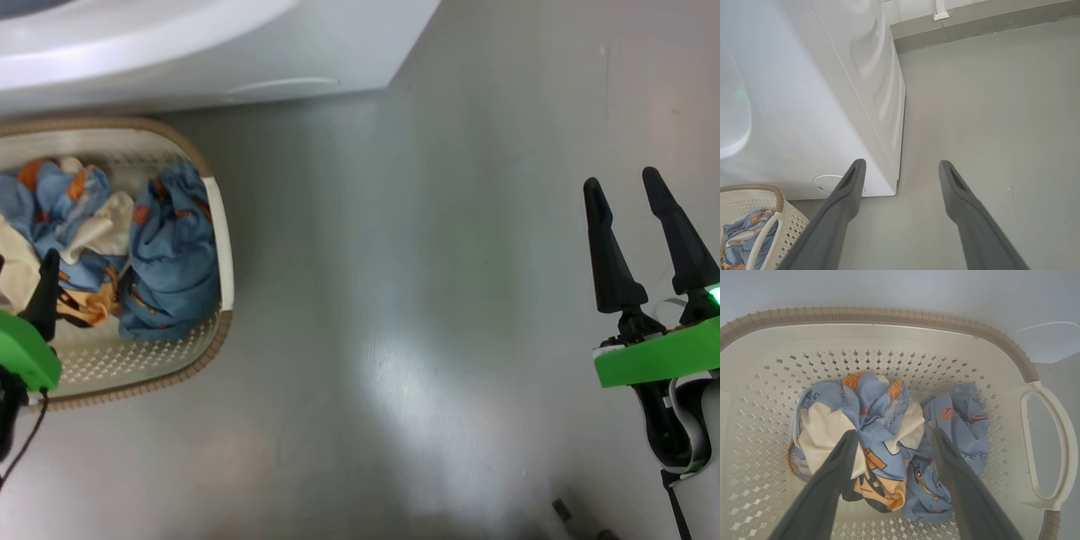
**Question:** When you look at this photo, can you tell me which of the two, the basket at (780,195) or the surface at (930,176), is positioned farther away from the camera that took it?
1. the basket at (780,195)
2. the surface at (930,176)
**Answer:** 2.

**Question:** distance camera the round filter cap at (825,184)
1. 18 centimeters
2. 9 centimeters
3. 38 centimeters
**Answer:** 3.

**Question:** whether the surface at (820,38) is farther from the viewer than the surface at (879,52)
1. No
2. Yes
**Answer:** 1.

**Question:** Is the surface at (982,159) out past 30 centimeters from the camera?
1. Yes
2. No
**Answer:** 1.

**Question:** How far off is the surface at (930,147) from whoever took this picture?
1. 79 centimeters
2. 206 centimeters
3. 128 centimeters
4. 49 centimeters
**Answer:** 4.

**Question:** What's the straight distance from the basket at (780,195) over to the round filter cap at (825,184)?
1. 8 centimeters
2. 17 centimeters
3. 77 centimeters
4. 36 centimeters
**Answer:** 1.

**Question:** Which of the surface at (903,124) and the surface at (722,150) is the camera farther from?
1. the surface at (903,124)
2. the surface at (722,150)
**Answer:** 1.

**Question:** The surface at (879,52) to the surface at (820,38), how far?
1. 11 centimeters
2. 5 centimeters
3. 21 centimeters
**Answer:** 3.

